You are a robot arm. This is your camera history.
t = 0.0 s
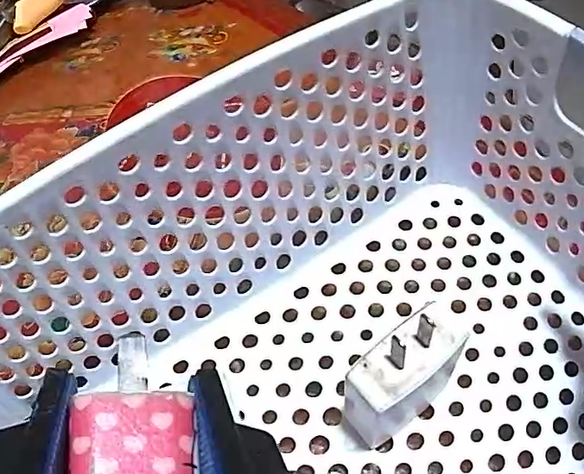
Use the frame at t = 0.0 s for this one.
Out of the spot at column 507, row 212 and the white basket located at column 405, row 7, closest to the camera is the white basket located at column 405, row 7.
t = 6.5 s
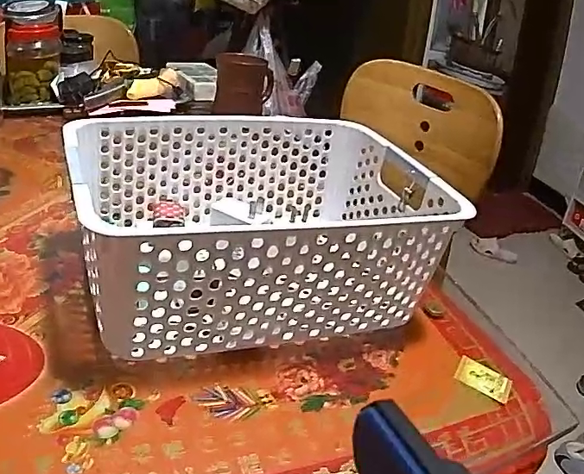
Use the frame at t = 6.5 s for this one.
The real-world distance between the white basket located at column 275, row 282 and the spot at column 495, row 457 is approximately 22.8 cm.
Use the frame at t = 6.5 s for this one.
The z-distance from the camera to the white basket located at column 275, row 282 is 36.6 cm.
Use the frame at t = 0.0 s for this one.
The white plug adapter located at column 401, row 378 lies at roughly 18.4 cm from the camera.
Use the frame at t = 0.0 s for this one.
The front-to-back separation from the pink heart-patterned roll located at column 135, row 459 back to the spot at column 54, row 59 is 39.1 cm.
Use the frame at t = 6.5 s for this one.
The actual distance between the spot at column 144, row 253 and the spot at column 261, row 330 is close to 12.3 cm.
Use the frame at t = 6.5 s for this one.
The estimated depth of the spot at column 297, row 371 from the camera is 41.3 cm.
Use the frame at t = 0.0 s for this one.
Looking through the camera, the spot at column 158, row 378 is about 24.7 cm away.
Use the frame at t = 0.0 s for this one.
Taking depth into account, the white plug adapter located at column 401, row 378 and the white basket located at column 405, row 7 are 15.6 cm apart.
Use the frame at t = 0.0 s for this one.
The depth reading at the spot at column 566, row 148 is 22.0 cm.
